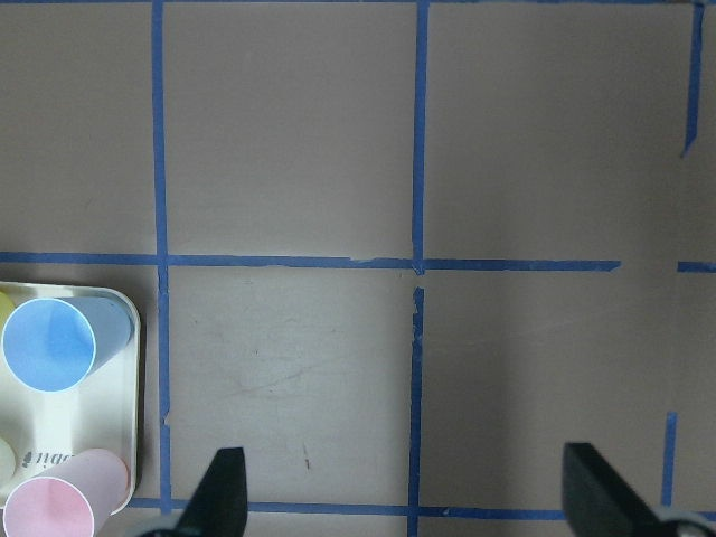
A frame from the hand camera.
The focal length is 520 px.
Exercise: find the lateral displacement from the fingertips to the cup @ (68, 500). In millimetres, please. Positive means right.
-282
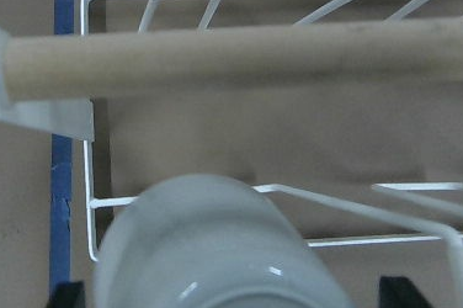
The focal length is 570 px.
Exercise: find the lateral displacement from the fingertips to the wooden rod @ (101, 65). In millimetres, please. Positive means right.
-29
